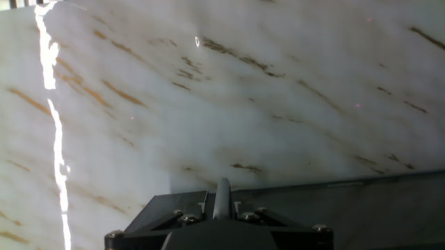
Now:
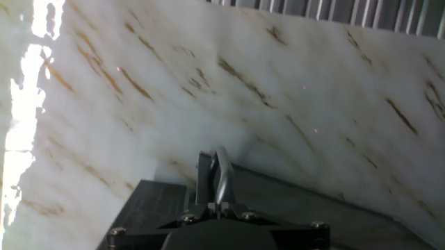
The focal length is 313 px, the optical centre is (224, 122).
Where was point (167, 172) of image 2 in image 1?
[184, 181]
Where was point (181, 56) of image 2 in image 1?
[162, 49]
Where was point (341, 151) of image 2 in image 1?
[377, 105]
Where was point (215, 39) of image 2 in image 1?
[194, 19]
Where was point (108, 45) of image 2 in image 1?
[83, 60]
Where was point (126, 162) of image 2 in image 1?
[136, 182]
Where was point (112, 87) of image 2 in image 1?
[100, 104]
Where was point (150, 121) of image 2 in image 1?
[148, 129]
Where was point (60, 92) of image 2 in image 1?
[47, 124]
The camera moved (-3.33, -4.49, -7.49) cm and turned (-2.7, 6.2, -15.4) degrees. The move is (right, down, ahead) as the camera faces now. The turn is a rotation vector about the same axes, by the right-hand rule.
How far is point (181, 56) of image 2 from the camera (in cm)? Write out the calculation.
Match in image 1: (162, 49)
Lens distortion: small
With the camera's turn undone = (162, 49) rotated by (2.7, -6.2, 15.4) degrees = (150, 12)
Shift in y = 12 - 56 = -44 px
Pixels from centre = 12 - 122 = -110 px
Depth = (focal length * move down - pixels from centre * move ahead) / shift = (313 * (-4.49) - (-110) * (-7.49)) / (-44) = (-1405.37 - 823.9) / (-44) = -2229.27 / (-44) = 50.7 cm
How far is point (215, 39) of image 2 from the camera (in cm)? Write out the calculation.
Match in image 1: (194, 19)
Lens distortion: small
With the camera's turn undone = (194, 19) rotated by (2.7, -6.2, 15.4) degrees = (190, -8)
Shift in y = -8 - 39 = -47 px
Pixels from centre = -8 - 122 = -130 px
Depth = (focal length * move down - pixels from centre * move ahead) / shift = (313 * (-4.49) - (-130) * (-7.49)) / (-47) = (-1405.37 - 973.7) / (-47) = -2379.07 / (-47) = 50.6 cm
